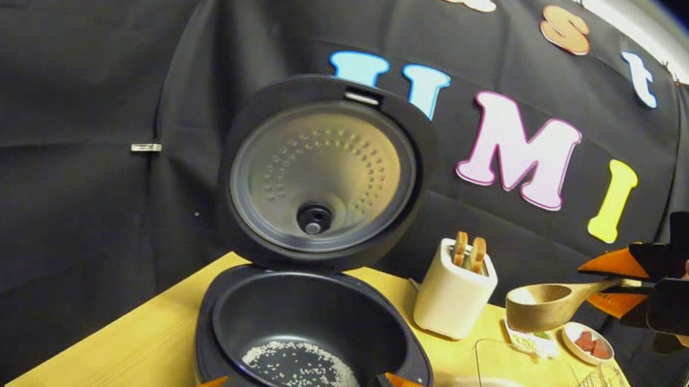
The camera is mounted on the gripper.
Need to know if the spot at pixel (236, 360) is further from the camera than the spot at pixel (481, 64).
no

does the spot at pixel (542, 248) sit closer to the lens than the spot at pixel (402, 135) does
no

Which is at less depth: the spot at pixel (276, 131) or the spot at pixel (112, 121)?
Between the spot at pixel (276, 131) and the spot at pixel (112, 121), the lens is nearest to the spot at pixel (276, 131).

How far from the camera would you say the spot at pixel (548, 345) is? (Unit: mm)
Seen from the camera, the spot at pixel (548, 345) lies at a depth of 519 millimetres.

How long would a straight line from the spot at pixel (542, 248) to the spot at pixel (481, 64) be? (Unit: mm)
The distance from the spot at pixel (542, 248) to the spot at pixel (481, 64) is 582 millimetres.

